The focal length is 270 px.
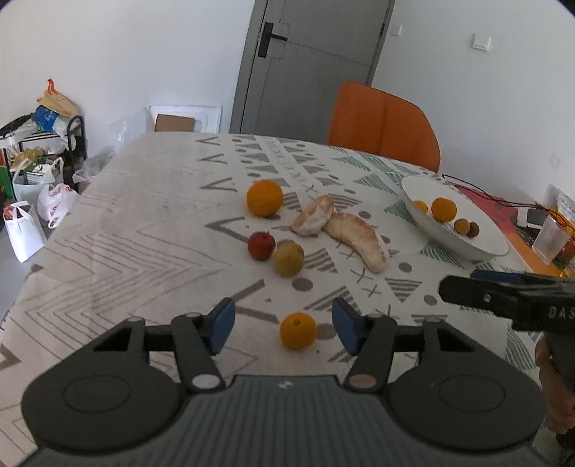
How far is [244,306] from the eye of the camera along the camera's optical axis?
189 millimetres

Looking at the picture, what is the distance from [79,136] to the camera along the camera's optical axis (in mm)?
1236

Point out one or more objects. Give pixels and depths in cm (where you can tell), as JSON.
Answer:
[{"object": "red fruit", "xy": [261, 245], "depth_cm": 22.4}, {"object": "small orange", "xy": [298, 330], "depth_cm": 16.4}, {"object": "clear plastic cup", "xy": [550, 240]}, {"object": "loaded cart", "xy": [39, 172]}, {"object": "yellow-green fruit", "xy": [288, 258], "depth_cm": 21.4}]

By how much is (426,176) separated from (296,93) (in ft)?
4.172

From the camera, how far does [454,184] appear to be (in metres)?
0.631

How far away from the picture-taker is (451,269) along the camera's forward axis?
287mm

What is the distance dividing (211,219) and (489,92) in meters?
1.236

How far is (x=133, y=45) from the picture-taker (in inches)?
41.68

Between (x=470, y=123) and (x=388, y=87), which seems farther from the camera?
(x=388, y=87)

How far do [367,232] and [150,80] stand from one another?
1627mm

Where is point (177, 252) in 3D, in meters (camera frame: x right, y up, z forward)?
(-0.091, -0.010, 0.212)

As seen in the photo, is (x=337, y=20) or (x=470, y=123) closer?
(x=470, y=123)

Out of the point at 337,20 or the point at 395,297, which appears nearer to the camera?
the point at 395,297

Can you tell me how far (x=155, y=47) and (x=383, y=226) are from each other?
1.629m

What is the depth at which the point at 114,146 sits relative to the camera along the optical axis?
1.257 m

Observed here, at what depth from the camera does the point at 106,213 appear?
8.96 inches

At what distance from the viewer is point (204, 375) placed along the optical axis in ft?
0.203

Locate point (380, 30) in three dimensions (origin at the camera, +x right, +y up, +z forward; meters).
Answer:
(0.648, 1.432, 1.319)
